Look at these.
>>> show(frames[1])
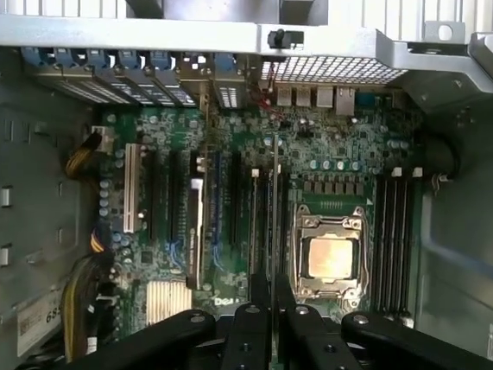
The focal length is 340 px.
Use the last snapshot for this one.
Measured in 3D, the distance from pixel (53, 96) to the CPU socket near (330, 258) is 11.1 in.
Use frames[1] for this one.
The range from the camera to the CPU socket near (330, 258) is 13.2 in.
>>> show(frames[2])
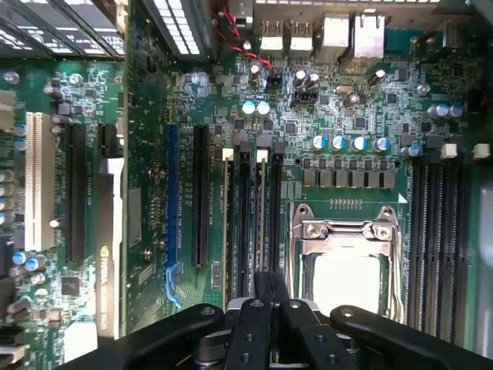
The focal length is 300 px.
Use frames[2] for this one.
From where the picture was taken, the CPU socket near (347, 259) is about 7.7 in away.
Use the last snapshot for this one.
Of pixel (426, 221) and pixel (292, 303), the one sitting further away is pixel (426, 221).
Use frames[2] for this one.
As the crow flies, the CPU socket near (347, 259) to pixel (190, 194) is 4.3 in.
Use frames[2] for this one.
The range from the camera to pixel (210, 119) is 7.8 in.
